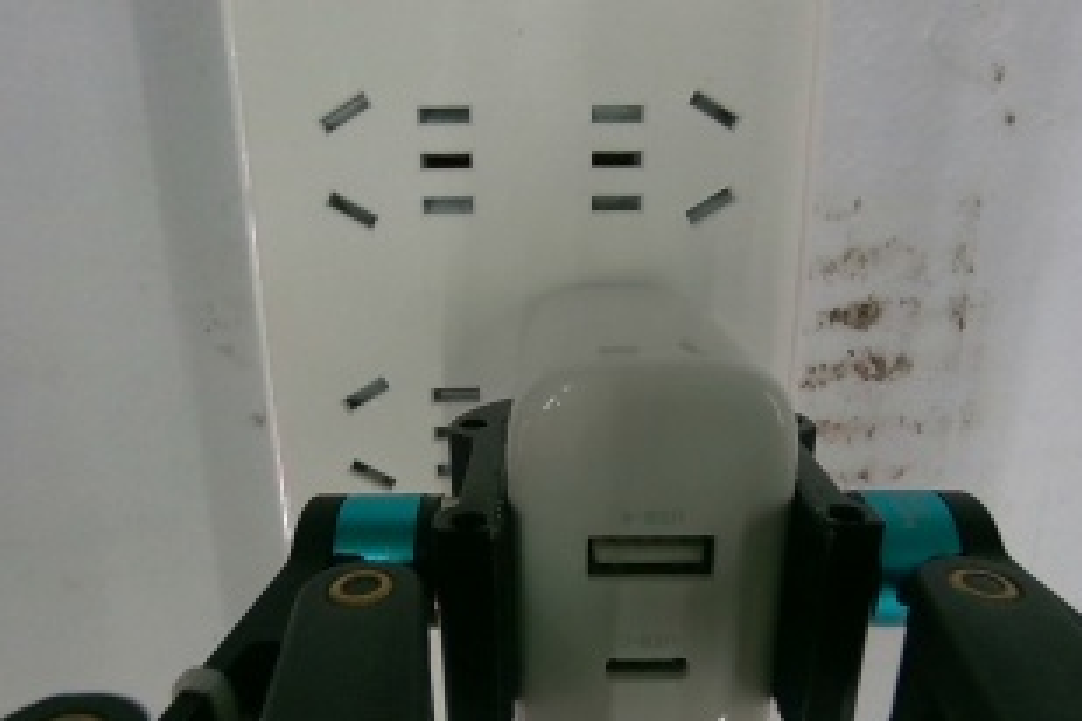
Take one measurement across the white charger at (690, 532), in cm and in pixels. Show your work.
Real size ≈ 2.9 cm
Edges: (519, 532), (786, 532)
Size in pixels = 786 - 519 = 267 px
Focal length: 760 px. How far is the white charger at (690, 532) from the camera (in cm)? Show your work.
Distance from the camera = focal length * real size / size in pixels = 760 * 2.9 / 267 = 8.3 cm
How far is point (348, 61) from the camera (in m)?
0.109
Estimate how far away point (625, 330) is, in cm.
8.6
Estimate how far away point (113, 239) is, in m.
0.142
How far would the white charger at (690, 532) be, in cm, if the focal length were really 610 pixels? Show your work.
Distance from the camera = focal length * real size / size in pixels = 610 * 2.9 / 267 = 6.6 cm
